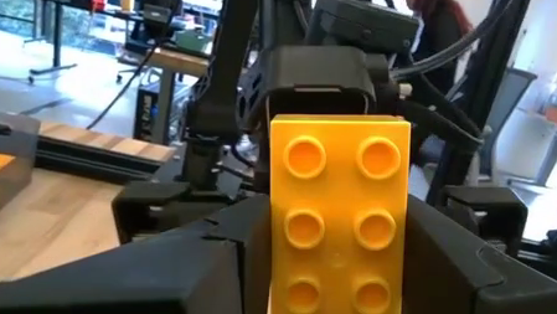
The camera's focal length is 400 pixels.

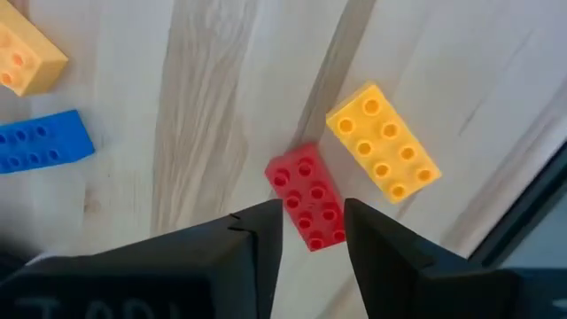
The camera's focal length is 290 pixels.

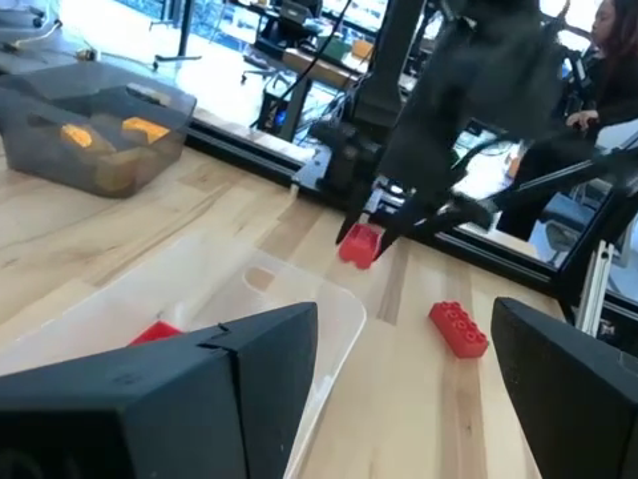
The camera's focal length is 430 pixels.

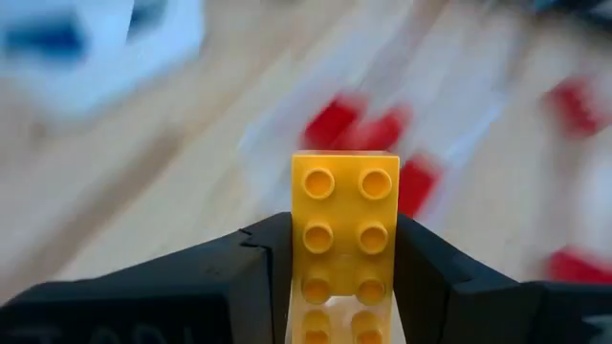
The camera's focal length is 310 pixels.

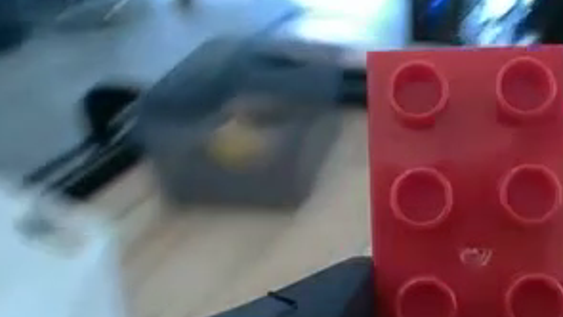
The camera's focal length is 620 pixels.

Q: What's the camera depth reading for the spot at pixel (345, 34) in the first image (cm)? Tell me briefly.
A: 23 centimetres or so.
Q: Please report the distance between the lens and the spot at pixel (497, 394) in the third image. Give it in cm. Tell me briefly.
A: Depth: 39 centimetres.
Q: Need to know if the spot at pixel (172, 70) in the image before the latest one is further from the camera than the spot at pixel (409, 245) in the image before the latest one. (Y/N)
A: Y
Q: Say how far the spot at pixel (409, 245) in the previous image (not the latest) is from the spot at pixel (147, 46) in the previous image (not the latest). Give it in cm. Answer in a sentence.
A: It comes to 31 centimetres.
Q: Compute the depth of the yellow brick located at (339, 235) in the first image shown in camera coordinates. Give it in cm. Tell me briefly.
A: Roughly 9 centimetres from the viewpoint.
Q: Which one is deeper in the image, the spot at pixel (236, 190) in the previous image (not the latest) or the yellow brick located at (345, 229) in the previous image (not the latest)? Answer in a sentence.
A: It would be the spot at pixel (236, 190) in the previous image (not the latest).
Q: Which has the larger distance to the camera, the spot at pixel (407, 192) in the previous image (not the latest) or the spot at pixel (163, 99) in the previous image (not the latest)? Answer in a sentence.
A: The farther one is the spot at pixel (163, 99) in the previous image (not the latest).
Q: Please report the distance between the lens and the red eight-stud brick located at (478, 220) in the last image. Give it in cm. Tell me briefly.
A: Estimated at 9 centimetres.
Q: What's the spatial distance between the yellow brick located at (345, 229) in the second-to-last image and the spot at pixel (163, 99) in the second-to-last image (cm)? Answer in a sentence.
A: It comes to 29 centimetres.
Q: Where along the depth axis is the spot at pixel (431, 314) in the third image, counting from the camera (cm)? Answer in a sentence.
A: The spot at pixel (431, 314) in the third image sits about 46 centimetres away.
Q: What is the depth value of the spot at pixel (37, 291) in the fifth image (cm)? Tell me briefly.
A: Somewhere near 44 centimetres.
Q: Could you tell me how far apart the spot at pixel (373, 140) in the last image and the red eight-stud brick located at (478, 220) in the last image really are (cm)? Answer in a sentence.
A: That's roughly 2 centimetres.
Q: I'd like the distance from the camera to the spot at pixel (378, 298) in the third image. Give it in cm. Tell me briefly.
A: Depth: 47 centimetres.
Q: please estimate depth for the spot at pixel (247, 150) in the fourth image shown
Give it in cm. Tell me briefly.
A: 30 centimetres, roughly.
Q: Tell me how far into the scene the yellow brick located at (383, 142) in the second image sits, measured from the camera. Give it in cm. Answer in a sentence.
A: It's about 16 centimetres away.
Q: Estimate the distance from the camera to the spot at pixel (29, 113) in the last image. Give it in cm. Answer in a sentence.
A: I'd estimate 290 centimetres.
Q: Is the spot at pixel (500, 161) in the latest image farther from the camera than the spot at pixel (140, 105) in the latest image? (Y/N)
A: N
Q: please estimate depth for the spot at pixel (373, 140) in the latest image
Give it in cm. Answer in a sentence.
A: That's 10 centimetres.
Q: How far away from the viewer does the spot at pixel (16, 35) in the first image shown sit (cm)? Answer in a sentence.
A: It's 440 centimetres away.
